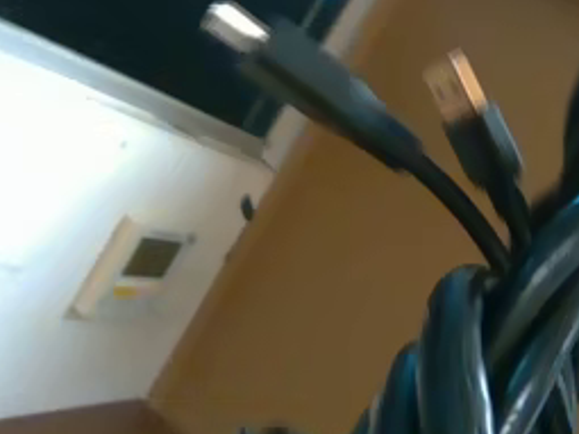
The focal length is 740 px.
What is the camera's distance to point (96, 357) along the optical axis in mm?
980

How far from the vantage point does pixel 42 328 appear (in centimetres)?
87.6

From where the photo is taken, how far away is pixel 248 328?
1.068 metres

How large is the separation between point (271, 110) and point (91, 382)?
0.421m

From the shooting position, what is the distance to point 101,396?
103.2cm

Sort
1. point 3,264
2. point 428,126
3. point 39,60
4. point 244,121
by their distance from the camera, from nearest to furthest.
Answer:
1. point 39,60
2. point 3,264
3. point 428,126
4. point 244,121

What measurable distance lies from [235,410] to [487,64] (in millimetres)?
579

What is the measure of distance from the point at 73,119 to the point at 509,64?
51.9 cm

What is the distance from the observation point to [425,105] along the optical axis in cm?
97.6

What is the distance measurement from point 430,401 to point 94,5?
0.739 m

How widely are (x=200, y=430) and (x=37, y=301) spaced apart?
340 mm

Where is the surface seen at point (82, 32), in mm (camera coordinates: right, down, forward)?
(-192, -178, 760)

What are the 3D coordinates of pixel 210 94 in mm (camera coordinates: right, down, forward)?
(-93, -152, 950)

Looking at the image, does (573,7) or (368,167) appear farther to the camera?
(368,167)

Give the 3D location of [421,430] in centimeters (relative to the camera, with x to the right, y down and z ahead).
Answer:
(1.4, 2.2, 7.6)

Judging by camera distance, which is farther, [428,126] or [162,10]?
[428,126]

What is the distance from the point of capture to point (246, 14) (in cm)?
91.6

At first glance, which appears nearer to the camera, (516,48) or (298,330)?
(516,48)

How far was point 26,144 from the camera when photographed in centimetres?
72.8

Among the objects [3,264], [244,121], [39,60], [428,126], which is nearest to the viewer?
[39,60]

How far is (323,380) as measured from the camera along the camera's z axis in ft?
3.291

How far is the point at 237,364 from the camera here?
1068 millimetres

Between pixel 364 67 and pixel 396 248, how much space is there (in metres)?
0.262
